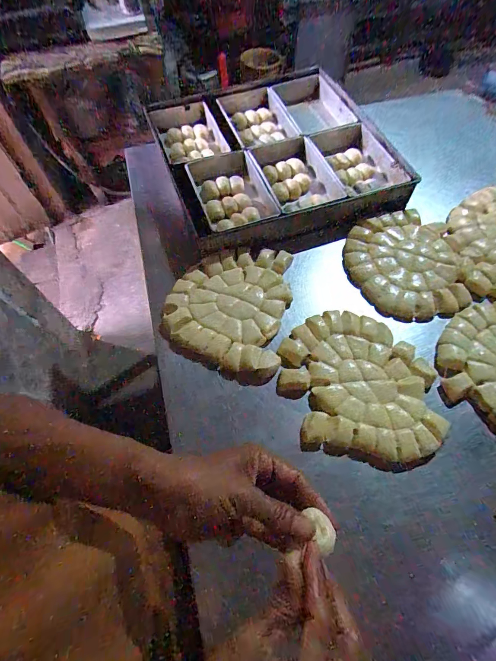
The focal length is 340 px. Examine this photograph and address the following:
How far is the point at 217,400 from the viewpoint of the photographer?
0.527 meters

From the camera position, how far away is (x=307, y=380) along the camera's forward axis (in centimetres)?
51.3

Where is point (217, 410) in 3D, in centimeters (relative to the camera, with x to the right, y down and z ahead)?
(-4.6, 12.3, 52.3)

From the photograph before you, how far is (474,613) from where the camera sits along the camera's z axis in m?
0.387

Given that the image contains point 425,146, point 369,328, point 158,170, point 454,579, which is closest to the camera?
point 454,579

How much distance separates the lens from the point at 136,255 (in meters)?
1.792

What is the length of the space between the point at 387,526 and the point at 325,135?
758 mm

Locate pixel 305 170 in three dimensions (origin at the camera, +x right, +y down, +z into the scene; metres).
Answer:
(0.124, -0.345, 0.731)

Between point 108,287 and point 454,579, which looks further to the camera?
point 108,287

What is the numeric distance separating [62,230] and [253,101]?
54.77 inches

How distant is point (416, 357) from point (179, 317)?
38.4cm

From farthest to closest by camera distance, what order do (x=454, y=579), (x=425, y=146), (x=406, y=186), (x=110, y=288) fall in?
1. (x=110, y=288)
2. (x=425, y=146)
3. (x=406, y=186)
4. (x=454, y=579)

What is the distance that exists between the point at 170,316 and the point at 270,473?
348 millimetres

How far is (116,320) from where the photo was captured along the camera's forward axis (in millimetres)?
1644

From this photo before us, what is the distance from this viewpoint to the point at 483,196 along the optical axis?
67.0 centimetres

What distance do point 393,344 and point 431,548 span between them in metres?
0.276

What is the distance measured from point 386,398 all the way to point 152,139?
72.4 cm

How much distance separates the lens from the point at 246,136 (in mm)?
837

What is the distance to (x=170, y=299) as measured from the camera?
58.7cm

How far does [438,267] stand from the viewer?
0.599m

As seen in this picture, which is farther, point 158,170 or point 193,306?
point 158,170

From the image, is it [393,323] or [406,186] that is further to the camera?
[406,186]

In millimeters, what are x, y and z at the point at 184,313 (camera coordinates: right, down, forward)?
(-106, -29, 572)
